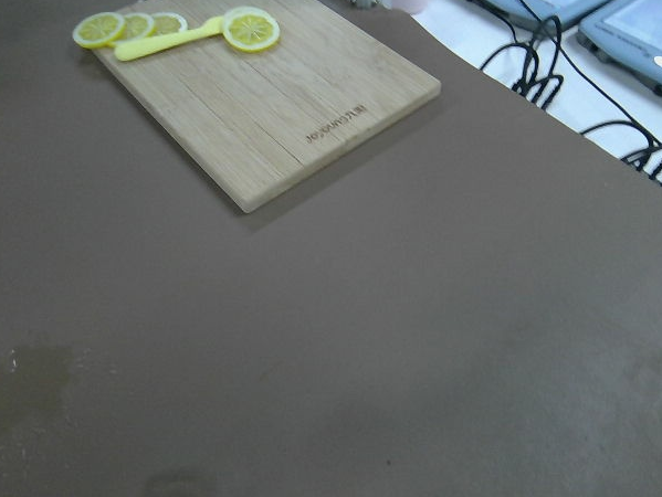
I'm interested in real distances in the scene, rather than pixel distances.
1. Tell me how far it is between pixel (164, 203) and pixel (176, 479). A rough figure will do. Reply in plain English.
I get 0.23 m.
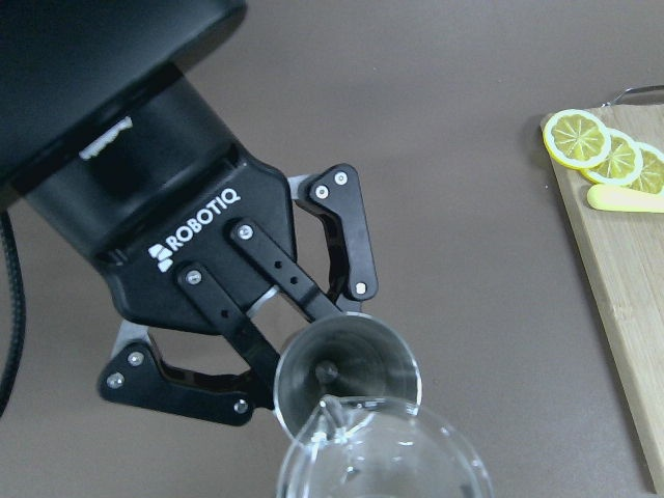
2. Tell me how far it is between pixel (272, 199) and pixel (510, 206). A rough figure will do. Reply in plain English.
I get 0.31 m.
